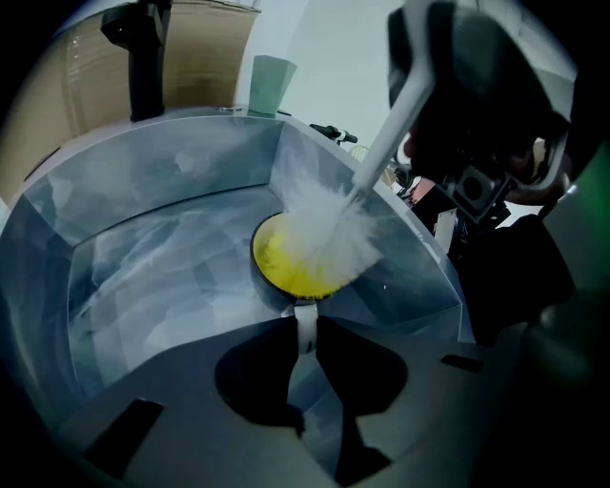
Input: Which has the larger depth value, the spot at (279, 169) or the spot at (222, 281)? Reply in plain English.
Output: Out of the spot at (279, 169) and the spot at (222, 281), the one further from the camera is the spot at (279, 169).
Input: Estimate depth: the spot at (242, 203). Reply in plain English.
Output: Seen from the camera, the spot at (242, 203) lies at a depth of 24 cm.
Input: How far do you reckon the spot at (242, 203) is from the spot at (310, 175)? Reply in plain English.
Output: Measured point to point, the spot at (242, 203) and the spot at (310, 175) are 13 cm apart.
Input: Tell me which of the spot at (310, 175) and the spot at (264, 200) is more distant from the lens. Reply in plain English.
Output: In terms of distance to the camera, between the spot at (310, 175) and the spot at (264, 200) the larger belongs to the spot at (264, 200).
